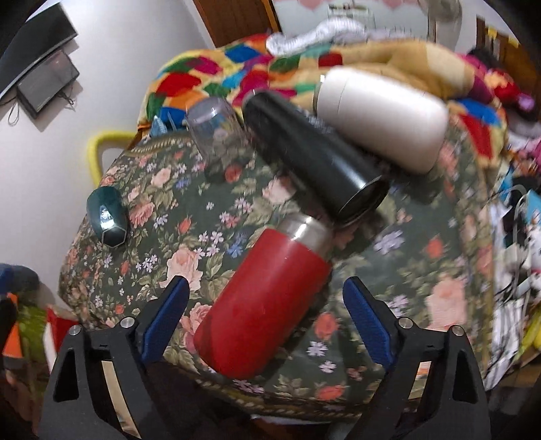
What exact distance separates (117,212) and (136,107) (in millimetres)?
1557

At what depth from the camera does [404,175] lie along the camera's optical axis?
0.613ft

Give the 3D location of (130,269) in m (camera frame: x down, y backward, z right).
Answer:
(0.066, -0.253, -0.192)

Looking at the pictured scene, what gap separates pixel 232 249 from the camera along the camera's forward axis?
21.4cm

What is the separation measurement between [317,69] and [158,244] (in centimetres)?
63.6

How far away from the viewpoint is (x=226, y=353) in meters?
0.12

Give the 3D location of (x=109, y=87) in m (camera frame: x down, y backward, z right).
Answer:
(-0.987, -0.947, -1.117)

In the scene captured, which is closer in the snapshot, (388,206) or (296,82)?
(388,206)

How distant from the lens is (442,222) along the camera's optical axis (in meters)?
0.15

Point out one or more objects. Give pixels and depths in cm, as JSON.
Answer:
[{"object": "red flask", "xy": [267, 294], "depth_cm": 12.6}, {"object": "white flask", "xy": [382, 115], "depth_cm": 15.0}, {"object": "floral tablecloth", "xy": [423, 257], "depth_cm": 14.9}, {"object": "dark green cup", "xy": [108, 217], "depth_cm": 25.0}, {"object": "black flask", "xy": [314, 156], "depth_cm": 16.1}]

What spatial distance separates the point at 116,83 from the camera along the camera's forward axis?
99.7cm

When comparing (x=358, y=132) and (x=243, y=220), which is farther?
(x=243, y=220)

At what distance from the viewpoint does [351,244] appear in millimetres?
178

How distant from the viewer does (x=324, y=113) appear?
0.19 meters

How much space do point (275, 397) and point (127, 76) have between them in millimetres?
1950

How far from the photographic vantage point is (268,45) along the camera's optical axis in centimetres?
68.8

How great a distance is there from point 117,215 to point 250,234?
0.707ft

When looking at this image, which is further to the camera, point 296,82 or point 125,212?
point 296,82
